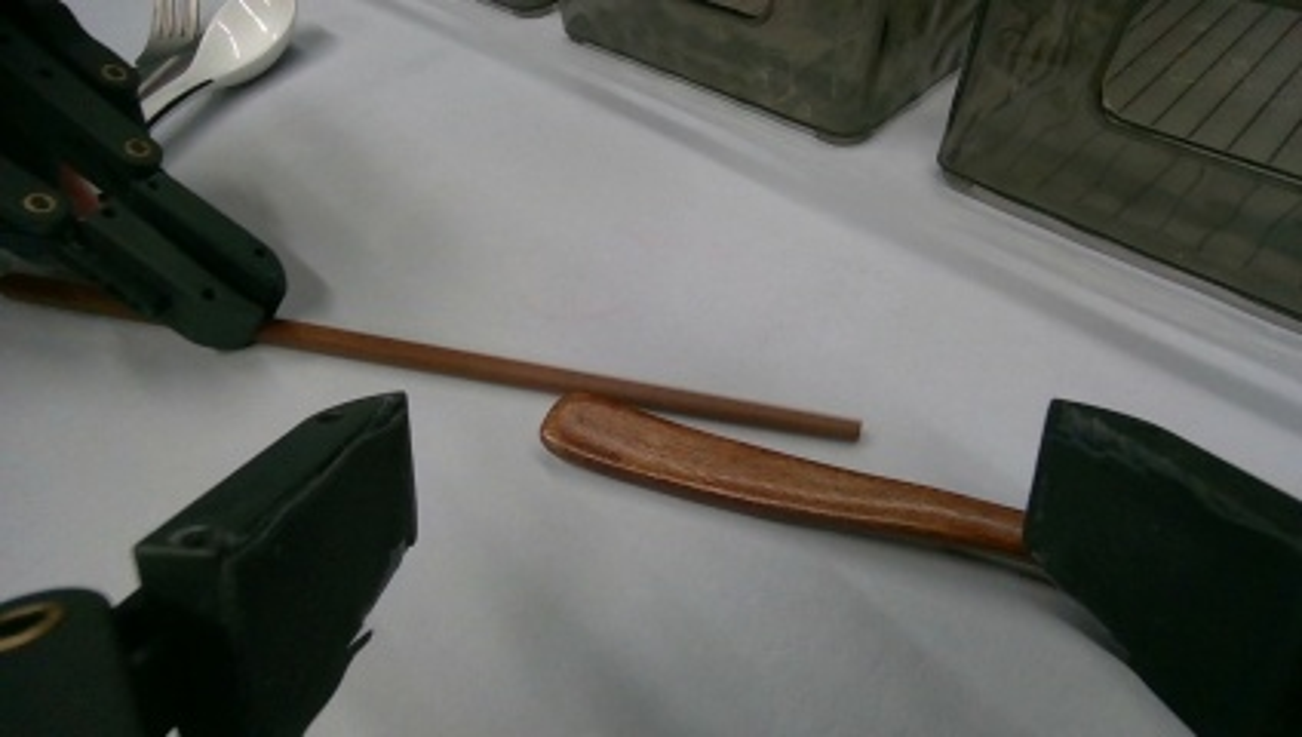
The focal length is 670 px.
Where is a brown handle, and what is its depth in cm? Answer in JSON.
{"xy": [701, 468], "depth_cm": 13.7}
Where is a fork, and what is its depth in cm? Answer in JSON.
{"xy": [164, 47], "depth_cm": 30.3}
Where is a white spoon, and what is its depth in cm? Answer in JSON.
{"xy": [247, 38], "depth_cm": 29.0}
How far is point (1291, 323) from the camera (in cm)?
15.1
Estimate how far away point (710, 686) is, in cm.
11.5
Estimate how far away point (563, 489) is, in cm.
14.3
